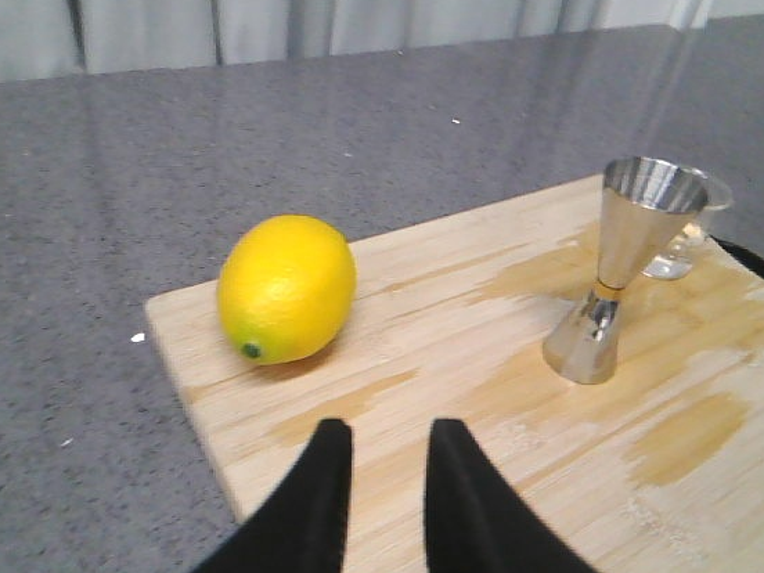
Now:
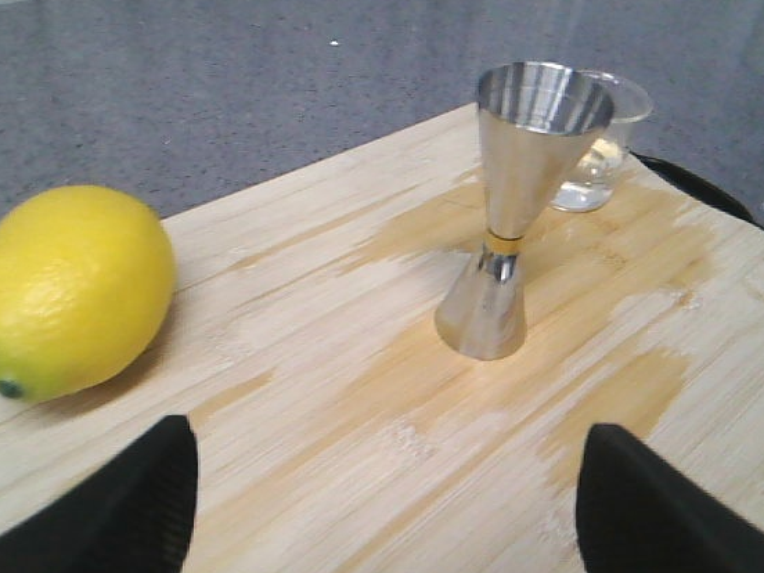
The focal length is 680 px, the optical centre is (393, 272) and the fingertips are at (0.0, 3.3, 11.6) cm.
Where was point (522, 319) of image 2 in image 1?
[615, 355]
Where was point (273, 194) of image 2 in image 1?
[412, 238]
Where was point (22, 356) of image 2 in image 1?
[266, 328]
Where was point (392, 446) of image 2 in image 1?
[509, 436]
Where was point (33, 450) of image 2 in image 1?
[251, 400]
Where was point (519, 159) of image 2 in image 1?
[631, 227]
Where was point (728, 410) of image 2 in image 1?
out of view
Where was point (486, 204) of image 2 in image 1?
[598, 259]
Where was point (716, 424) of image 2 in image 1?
out of view
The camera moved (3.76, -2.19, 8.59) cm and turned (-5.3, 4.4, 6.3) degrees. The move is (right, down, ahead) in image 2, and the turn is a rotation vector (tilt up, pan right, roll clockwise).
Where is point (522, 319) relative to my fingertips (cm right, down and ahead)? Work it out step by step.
Match in image 1: (615, 355)
Lens distortion: small
With the camera's turn undone = (615, 355) rotated by (5.3, -4.4, -6.3) degrees = (562, 269)
Parallax in y = 269 - 319 = -50 px
Pixels from centre = 269 - 272 = -3 px
Depth = (focal length × move down - pixels from centre × move ahead) / parallax = (680 × (-2.19) - (-3) × 8.59) / (-50) = (-1489.2 - (-25.77)) / (-50) = -1463.43 / (-50) = 29.3 cm
Right of the camera = (x - centre x) × depth / focal length = (522 - 393) × 29.3 / 680 = 5.6 cm
Down from the camera = (y - centre y) × depth / focal length = (319 - 272) × 29.3 / 680 = 2.0 cm
From the fingertips = (right, down, depth) - fingertips = (5.6, 2.0, 29.3) - (0.0, 3.3, 11.6) = (5.6, -1.3, 17.7) cm
Between the fingers? no
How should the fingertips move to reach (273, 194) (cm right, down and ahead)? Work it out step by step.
Match in image 1: (412, 238)
Lens distortion: small
With the camera's turn undone = (412, 238) rotated by (5.3, -4.4, -6.3) degrees = (352, 175)
Parallax in x = 352 - 273 = 79 px
Pixels from centre = 352 - 393 = -41 px
Depth = (focal length × move right - pixels from centre × move ahead) / parallax = (680 × 3.76 - (-41) × 8.59) / 79 = (2556.8 - (-352.19)) / 79 = 2908.99 / 79 = 36.8 cm
Right of the camera = (x - centre x) × depth / focal length = (273 - 393) × 36.8 / 680 = -6.5 cm
Down from the camera = (y - centre y) × depth / focal length = (194 - 272) × 36.8 / 680 = -4.2 cm
From the fingertips = (right, down, depth) - fingertips = (-6.5, -4.2, 36.8) - (0.0, 3.3, 11.6) = (-6.5, -7.5, 25.2) cm
Between the fingers? no
